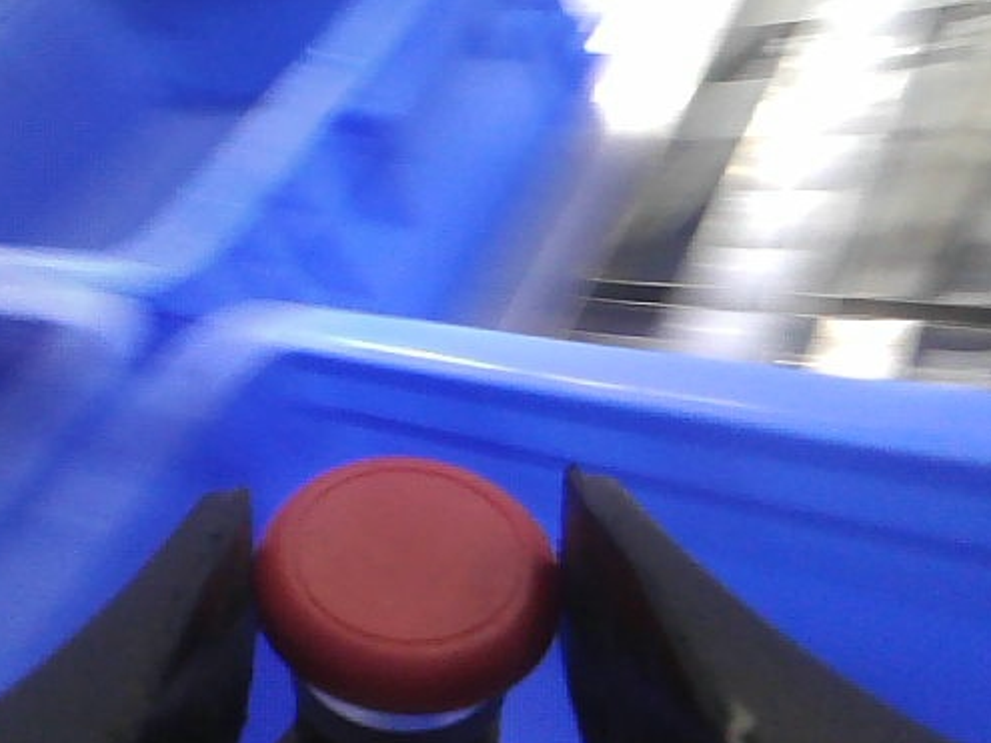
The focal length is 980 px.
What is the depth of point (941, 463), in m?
0.172
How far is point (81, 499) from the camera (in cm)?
26.2
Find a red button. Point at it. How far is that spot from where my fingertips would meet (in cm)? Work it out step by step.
Where the fingertips would meet: at (413, 559), depth ≈ 11.7 cm
Red button: at (405, 577), depth ≈ 10.1 cm
Ahead = object depth - fingertip depth = 10.1 - 11.7 = -1.6 cm
Right of the fingertips ≈ -0.1 cm
Down from the fingertips ≈ -0.2 cm
Straight-line distance = √(ahead² + right² + down²) = √((-1.6)² + (-0.1)² + (-0.2)²) = 1.6 cm
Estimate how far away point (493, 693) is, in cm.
9.8
